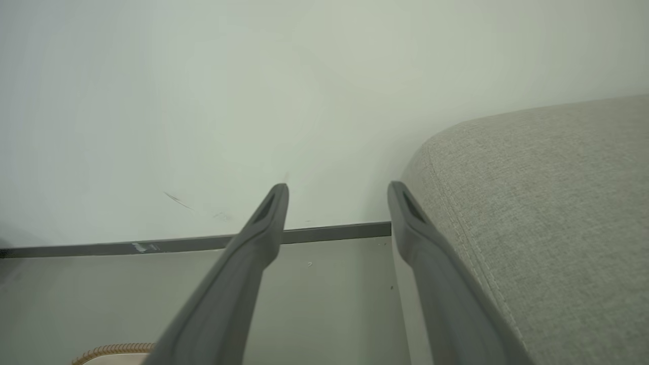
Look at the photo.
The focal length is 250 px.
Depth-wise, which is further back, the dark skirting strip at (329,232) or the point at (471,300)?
That's the dark skirting strip at (329,232).
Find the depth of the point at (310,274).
It's roughly 54.3 cm from the lens.
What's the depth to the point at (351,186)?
Around 49.7 cm.
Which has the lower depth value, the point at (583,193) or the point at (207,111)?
The point at (583,193) is closest.
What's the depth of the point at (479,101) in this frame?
The camera is 37.2 cm from the point at (479,101).
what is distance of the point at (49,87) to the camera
It's 39.9 cm away.
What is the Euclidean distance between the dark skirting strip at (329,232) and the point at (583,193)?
Approximately 47.7 cm.
